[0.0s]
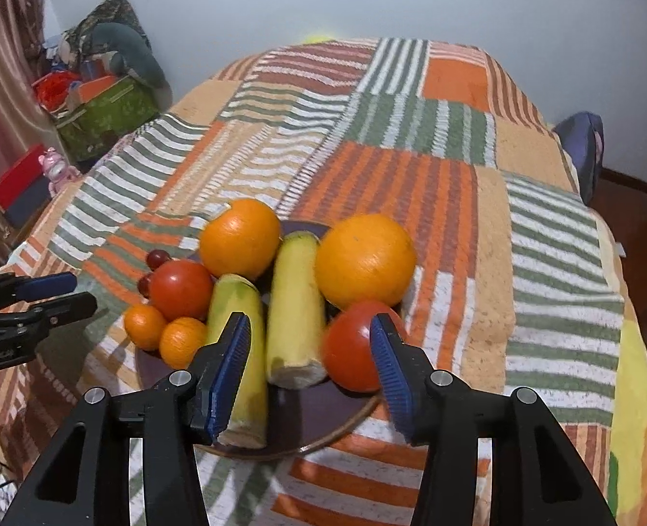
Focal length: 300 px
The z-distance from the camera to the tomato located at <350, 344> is 13.9 centimeters.
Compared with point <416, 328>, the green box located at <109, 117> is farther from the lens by 84.0 centimeters.
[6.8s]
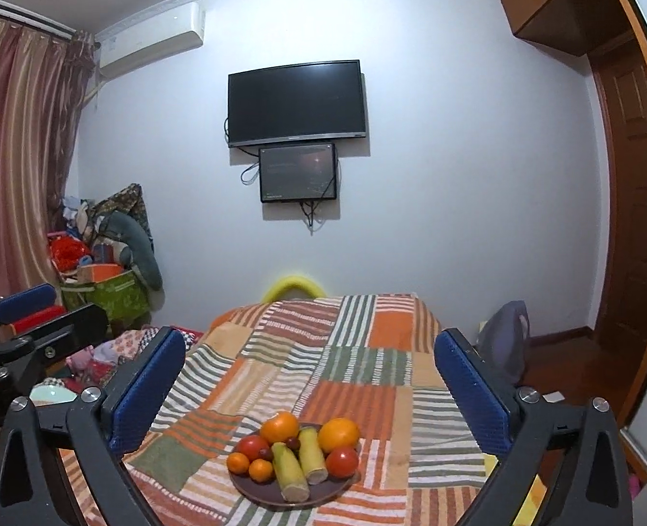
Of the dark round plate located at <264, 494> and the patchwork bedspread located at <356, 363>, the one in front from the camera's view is the dark round plate.
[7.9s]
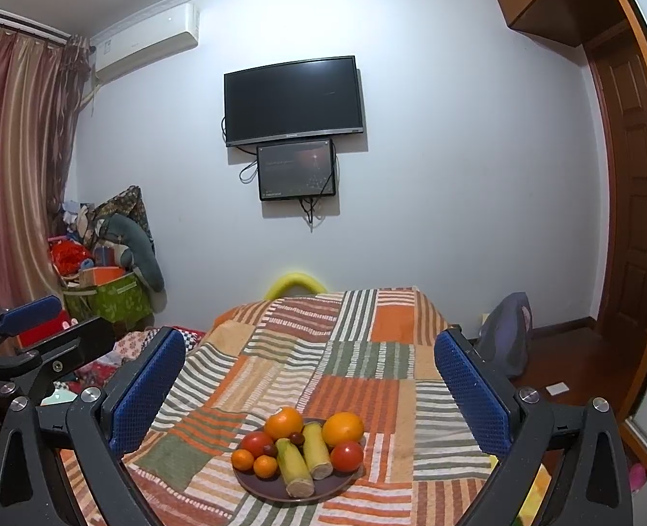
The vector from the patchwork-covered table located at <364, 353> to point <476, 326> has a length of 125.0 centimeters.
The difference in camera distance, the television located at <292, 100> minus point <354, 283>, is -25.9 centimeters.
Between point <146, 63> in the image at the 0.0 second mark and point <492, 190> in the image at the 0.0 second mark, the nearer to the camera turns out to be point <492, 190> in the image at the 0.0 second mark.
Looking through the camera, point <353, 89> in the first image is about 41.7 centimeters away.
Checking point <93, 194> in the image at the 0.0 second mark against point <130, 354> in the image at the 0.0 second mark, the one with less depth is point <130, 354> in the image at the 0.0 second mark.
